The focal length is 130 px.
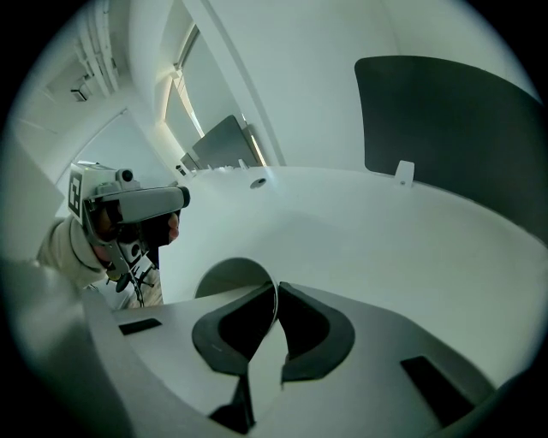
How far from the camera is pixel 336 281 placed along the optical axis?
17.0cm

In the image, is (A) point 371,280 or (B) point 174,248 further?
(B) point 174,248

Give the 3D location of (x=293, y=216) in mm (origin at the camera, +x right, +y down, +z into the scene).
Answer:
(40, -12, 291)

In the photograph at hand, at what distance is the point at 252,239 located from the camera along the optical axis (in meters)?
0.290

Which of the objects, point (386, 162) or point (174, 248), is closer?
point (386, 162)

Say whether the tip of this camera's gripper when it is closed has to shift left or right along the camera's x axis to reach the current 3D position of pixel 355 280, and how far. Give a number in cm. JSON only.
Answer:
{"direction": "right", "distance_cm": 12.2}

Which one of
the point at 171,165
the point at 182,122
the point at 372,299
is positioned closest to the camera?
the point at 372,299

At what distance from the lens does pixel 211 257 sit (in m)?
0.299

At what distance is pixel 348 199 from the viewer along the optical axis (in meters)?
0.262

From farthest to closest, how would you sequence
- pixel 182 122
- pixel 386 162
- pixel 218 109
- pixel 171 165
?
1. pixel 171 165
2. pixel 182 122
3. pixel 218 109
4. pixel 386 162

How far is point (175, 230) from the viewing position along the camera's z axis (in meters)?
0.143

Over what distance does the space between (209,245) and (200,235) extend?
0.077 metres

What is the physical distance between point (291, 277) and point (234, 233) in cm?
19.4

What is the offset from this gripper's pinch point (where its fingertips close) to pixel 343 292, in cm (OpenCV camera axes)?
(10.3, 4.7, 5.0)

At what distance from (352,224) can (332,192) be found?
0.110 meters

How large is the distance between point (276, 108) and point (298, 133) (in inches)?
4.80

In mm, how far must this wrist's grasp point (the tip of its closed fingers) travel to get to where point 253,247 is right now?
171

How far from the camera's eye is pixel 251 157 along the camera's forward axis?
0.584 metres

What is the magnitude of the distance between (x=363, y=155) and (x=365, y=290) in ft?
1.096

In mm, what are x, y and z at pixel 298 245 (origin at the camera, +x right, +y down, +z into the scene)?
(42, 44, 235)

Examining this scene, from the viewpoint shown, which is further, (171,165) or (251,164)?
(171,165)

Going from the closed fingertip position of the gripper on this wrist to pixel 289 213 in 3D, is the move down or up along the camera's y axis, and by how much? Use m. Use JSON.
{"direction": "up", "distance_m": 0.072}

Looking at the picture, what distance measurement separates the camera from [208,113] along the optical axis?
67.4cm

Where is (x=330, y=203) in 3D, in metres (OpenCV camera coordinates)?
(0.124, -0.041, 0.276)

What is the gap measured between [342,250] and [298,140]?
1.290 ft

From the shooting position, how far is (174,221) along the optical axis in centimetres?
13.6

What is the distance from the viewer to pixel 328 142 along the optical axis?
341mm
